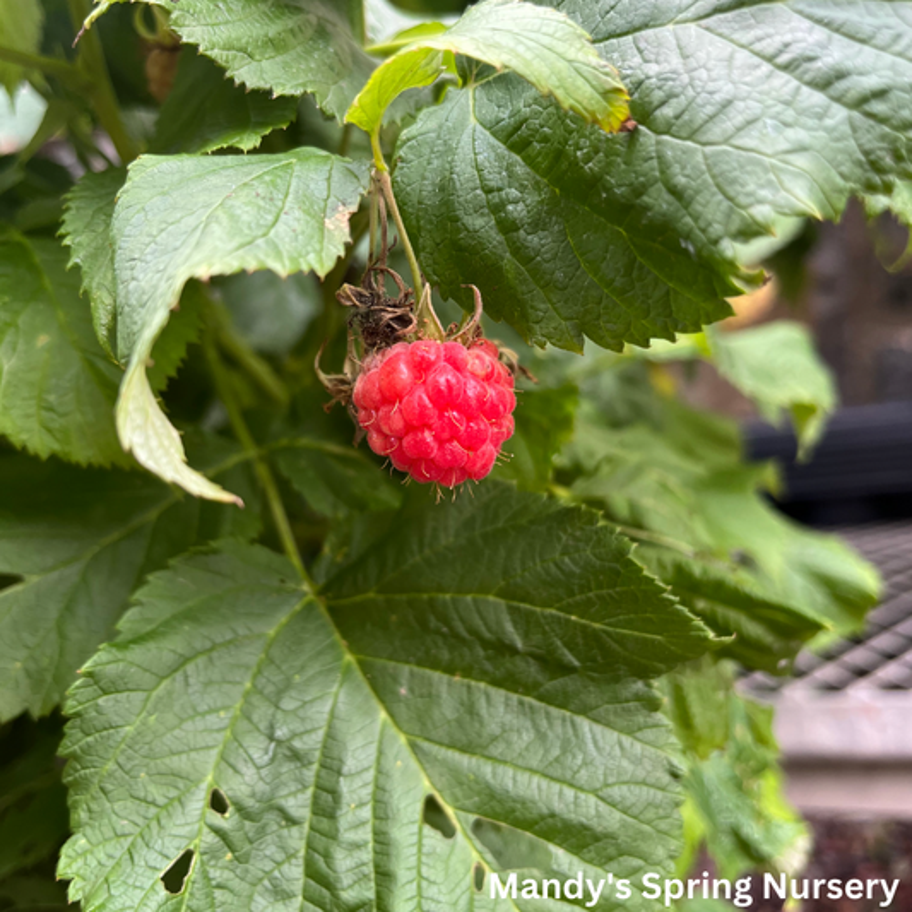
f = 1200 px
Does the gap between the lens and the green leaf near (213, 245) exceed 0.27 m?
No.
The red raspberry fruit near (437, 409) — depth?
Approx. 13.2 cm.
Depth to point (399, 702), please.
Approx. 15.7 cm.
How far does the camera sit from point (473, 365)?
Approx. 13.8 cm.
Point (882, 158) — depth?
Approx. 12.9 cm.
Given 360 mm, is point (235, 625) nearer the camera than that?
Yes.
